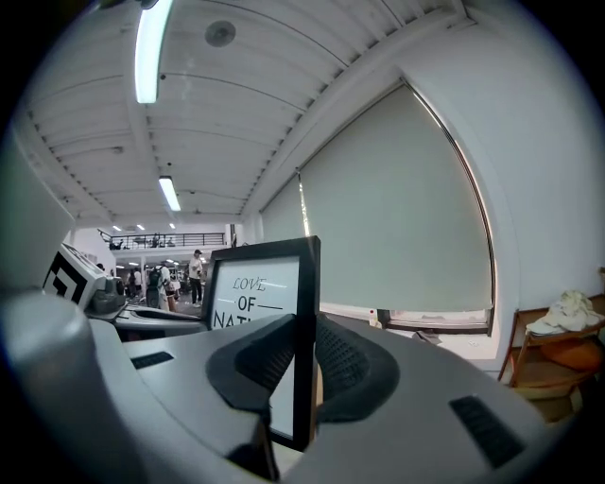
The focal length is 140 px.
Input: I'm trying to tell which is farther from the camera, the spot at [322, 123] or the spot at [213, 146].
Output: spot at [213, 146]
Input: I'm trying to tell which is farther from the camera, the spot at [386, 275] or the spot at [338, 252].
Output: spot at [338, 252]
Input: I'm trying to tell which is farther from the camera, the spot at [186, 246] or the spot at [342, 219].
Output: spot at [186, 246]
Input: How far apart, point to point, are the spot at [322, 129] and the spot at [322, 123]? (in metres) Just the number.
Output: 0.10
Input: How far back from the lens is the spot at [322, 129]? (in metres) Just the number.
Output: 1.75
Input: How far is it from the spot at [342, 219] over to the spot at [338, 252]? (in metres) Just the number.
Output: 0.42
Input: how far away is the spot at [213, 146] from the spot at [386, 275]
(in metres) Just the number.
Output: 3.18
